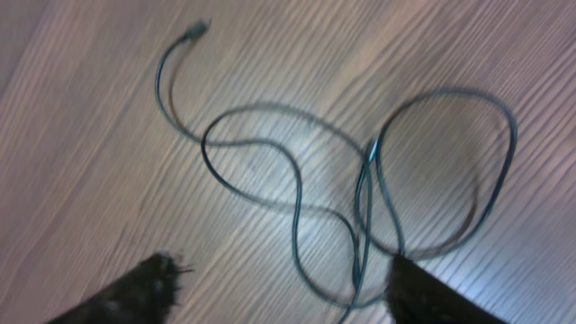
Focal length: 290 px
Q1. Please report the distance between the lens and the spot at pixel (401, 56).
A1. approximately 12.1 inches

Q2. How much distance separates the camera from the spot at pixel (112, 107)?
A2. approximately 14.7 inches

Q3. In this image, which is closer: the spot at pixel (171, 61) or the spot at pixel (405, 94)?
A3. the spot at pixel (405, 94)

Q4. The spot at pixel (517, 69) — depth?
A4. approximately 11.3 inches

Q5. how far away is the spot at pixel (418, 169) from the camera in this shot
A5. approximately 12.2 inches

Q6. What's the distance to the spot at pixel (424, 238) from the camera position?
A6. approximately 12.2 inches

